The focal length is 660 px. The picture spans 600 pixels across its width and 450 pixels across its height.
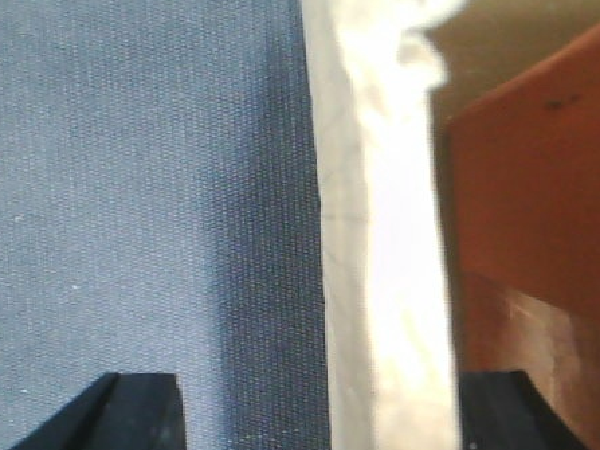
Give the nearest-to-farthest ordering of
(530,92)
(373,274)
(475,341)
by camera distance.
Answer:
1. (373,274)
2. (530,92)
3. (475,341)

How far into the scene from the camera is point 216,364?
0.25 metres

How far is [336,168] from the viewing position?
0.339ft

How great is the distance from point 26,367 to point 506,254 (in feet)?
0.59

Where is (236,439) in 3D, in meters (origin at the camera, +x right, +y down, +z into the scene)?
(-0.024, 0.080, 0.249)

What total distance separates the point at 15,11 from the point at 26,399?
0.14 meters

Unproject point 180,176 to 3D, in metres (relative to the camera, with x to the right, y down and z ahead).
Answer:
(-0.045, -0.018, 0.251)

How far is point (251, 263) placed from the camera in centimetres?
25.1

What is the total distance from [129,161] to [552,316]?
0.17m

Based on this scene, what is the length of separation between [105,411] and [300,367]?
15.4 centimetres

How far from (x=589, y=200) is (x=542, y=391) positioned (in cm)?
5.9

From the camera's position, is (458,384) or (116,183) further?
(116,183)

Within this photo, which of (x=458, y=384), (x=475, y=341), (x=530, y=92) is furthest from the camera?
(x=475, y=341)

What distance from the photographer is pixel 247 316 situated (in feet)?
0.82

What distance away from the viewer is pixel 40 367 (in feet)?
0.81

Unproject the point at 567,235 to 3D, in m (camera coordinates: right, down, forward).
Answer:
(0.053, 0.002, 0.130)

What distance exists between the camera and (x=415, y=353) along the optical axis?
70mm

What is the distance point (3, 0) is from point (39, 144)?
5.4cm

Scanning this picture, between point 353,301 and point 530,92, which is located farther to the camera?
point 530,92

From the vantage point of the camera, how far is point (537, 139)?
0.14 m

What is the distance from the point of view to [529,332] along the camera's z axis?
16.0 centimetres

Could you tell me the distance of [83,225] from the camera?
25.0 cm

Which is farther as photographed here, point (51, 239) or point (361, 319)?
point (51, 239)
